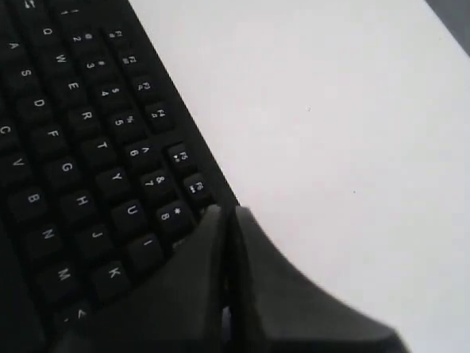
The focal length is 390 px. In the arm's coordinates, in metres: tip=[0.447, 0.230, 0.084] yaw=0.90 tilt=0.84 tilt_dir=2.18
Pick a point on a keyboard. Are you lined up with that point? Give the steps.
Keyboard: pixel (97, 174)
Going straight down, the gripper lands at: (162, 287)
Gap right in the image: about -0.041 m
Gap up in the image: about 0.050 m
Image right, in the arm's axes = (cos(yaw), sin(yaw)) = (cos(0.90), sin(0.90)) = (0.622, 0.783)
Image up, in the arm's axes = (-sin(yaw), cos(yaw)) = (-0.783, 0.622)
Move = gap right * image right + gap up * image up = -0.041 * (0.622, 0.783) + 0.050 * (-0.783, 0.622) = (-0.065, -0.001) m
Goal = tip + move = (0.447, 0.230) + (-0.065, -0.001) = (0.382, 0.229) m
Distance to move = sqrt((-0.065)^2 + (-0.001)^2) = 0.065 m
Lined up (within 0.02 m)? 0.065 >= 0.02, so no
